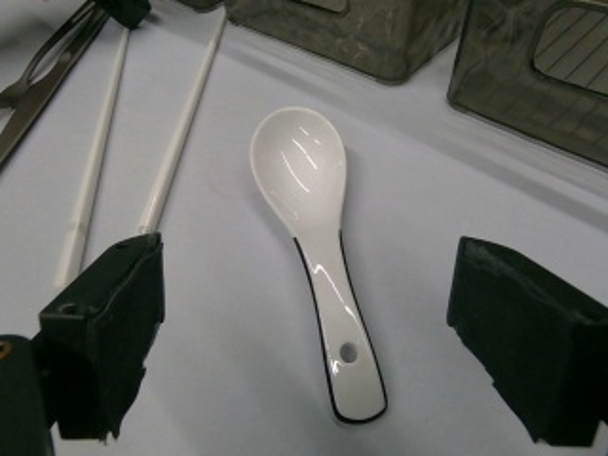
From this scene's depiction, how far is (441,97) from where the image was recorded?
22.4cm

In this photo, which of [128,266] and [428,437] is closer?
[128,266]

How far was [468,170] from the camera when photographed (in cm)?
19.2

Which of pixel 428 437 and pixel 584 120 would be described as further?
pixel 584 120

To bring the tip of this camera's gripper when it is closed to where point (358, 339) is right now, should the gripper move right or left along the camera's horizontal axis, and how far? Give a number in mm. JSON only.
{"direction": "right", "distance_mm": 20}

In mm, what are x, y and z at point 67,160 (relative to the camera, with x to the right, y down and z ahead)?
(-134, -38, 222)

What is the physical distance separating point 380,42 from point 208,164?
0.112 meters

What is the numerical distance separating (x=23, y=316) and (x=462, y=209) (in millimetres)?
191

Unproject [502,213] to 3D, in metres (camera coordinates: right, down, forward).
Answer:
(0.080, -0.006, 0.176)

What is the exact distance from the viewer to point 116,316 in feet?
0.217

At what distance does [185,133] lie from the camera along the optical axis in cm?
22.6

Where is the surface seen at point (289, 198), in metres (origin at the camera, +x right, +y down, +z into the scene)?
(-0.007, -0.013, 0.186)

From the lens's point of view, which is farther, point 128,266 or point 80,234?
point 80,234

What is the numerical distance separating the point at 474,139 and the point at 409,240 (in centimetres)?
6.8

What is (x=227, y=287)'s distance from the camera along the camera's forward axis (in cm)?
16.6

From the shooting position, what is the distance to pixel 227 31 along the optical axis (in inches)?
11.38

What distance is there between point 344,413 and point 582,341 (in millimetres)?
84

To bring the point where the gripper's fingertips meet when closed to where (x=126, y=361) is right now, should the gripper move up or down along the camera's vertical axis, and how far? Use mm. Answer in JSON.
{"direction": "down", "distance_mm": 17}

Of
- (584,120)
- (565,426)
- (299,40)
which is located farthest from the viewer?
(299,40)

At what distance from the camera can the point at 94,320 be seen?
0.059 metres

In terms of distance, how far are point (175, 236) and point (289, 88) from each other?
0.376 feet

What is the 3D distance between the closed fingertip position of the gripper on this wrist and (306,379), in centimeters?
5.4

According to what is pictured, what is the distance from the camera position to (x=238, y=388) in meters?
0.142

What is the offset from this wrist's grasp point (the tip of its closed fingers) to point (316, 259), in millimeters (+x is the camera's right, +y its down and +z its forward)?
(6, 6, 54)

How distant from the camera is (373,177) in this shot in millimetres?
194

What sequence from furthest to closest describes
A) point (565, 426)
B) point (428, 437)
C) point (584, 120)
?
point (584, 120)
point (428, 437)
point (565, 426)

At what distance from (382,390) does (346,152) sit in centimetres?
11.3
